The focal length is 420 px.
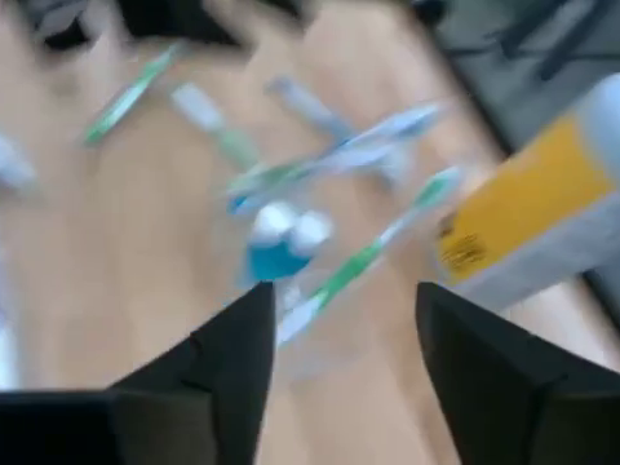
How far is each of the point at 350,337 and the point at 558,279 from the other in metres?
0.178

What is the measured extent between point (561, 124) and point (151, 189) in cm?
32.1

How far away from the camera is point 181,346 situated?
0.231 feet

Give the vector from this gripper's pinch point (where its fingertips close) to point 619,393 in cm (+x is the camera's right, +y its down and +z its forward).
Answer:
(2.7, 0.2, -5.9)

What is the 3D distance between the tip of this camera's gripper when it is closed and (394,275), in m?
0.302

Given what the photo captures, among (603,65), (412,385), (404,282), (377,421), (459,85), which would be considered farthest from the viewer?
(603,65)

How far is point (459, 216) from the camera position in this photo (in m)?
0.391

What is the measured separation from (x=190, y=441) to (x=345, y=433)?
0.966 ft

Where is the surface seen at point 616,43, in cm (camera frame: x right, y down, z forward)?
(253.9, -156.5, 341.4)

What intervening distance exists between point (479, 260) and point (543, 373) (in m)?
0.326

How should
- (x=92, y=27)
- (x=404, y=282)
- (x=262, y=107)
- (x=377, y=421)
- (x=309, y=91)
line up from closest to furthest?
(x=92, y=27), (x=377, y=421), (x=404, y=282), (x=262, y=107), (x=309, y=91)

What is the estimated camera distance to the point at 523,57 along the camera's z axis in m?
2.744

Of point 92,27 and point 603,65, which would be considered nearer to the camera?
point 92,27

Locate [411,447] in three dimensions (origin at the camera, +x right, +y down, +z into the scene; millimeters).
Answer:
(79, 168, 326)

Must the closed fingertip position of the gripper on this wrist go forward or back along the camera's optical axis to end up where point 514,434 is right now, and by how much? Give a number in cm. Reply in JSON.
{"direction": "back", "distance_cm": 4.4}

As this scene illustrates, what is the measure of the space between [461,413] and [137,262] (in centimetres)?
28.7

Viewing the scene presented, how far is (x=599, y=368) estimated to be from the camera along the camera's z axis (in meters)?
0.064

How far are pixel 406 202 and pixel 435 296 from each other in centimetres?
37.1

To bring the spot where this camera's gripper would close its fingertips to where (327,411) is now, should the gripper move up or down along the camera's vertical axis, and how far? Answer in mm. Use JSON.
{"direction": "down", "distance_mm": 117}

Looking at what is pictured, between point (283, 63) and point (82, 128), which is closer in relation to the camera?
point (82, 128)

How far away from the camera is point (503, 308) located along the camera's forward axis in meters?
0.401

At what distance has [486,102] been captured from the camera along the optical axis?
0.581 metres

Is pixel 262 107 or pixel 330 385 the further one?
pixel 262 107

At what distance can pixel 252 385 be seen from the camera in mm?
79

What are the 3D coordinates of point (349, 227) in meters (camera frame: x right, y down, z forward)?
(0.038, -0.005, 0.410)

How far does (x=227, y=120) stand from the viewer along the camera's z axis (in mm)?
420

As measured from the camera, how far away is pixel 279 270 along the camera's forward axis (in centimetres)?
29.0
